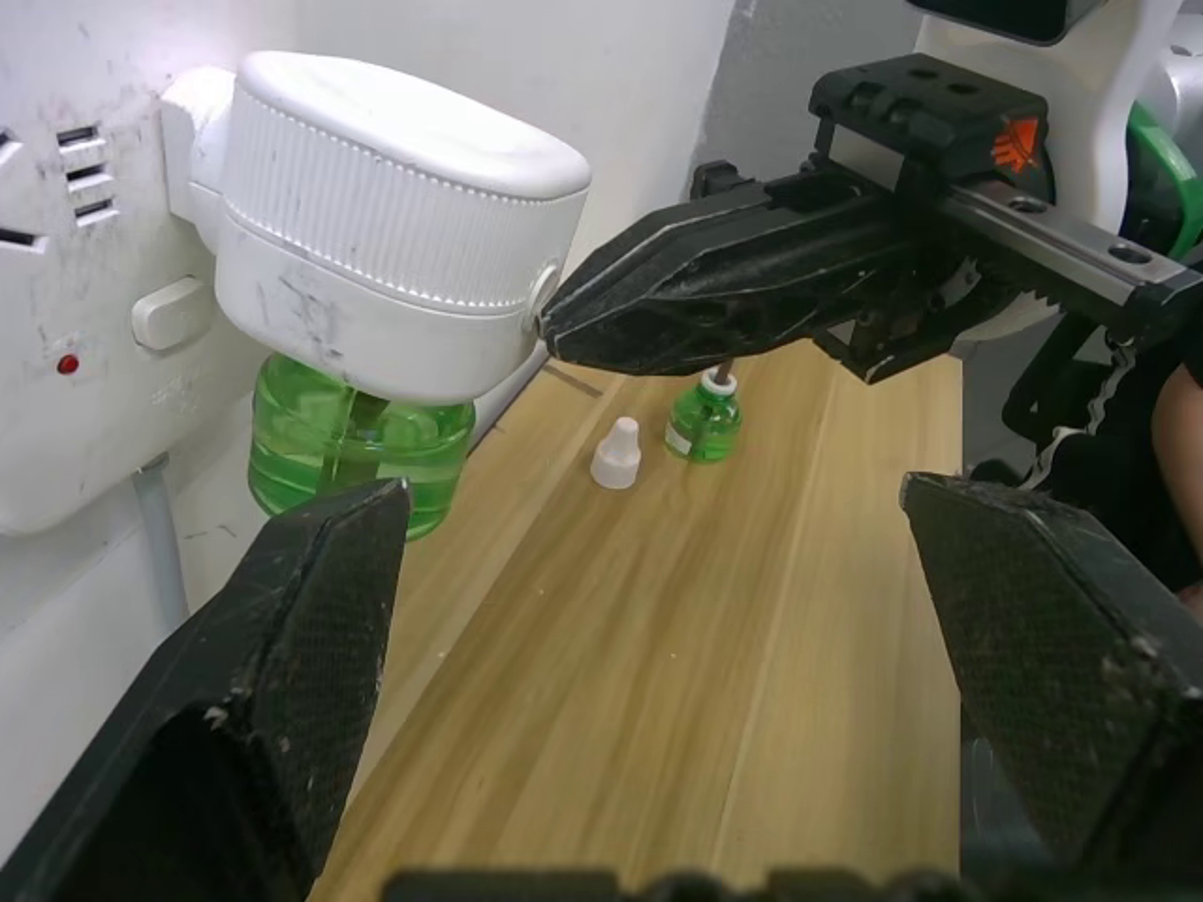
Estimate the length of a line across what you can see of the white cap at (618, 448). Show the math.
Actual size ≈ 4.1 cm
Edges: (609, 487), (627, 417)
Apparent size = √((627 - 609)² + (487 - 417)²) = 72 px
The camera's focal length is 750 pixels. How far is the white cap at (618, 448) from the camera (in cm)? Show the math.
Distance = focal length · actual size / apparent size = 750 · 4.1 / 72 = 42.7 cm
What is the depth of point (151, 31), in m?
0.123
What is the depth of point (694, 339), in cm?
13.1
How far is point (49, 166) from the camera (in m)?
0.115
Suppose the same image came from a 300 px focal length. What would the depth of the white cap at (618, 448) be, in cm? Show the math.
Distance = focal length · actual size / apparent size = 300 · 4.1 / 72 = 17.1 cm
